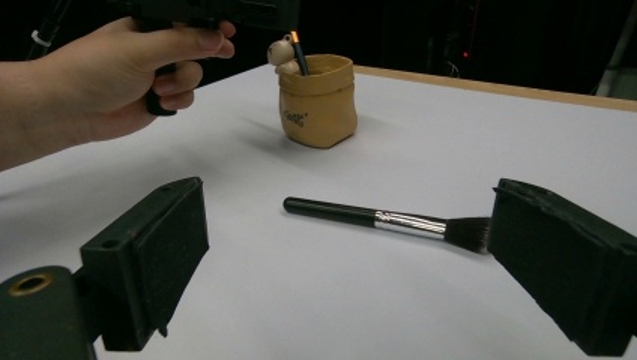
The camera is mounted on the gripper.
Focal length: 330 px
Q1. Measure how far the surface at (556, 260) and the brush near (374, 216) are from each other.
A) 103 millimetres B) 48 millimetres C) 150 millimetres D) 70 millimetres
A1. C

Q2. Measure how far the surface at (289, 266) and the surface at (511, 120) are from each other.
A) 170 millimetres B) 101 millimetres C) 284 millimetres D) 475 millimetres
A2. C

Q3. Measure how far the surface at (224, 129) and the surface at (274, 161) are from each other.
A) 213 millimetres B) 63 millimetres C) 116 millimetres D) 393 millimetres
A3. C

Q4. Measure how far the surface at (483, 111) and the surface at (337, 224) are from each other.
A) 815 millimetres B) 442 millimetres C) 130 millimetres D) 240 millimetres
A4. D

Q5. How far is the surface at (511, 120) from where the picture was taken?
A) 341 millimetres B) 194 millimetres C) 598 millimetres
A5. A

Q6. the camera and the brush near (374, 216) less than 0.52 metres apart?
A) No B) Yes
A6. B

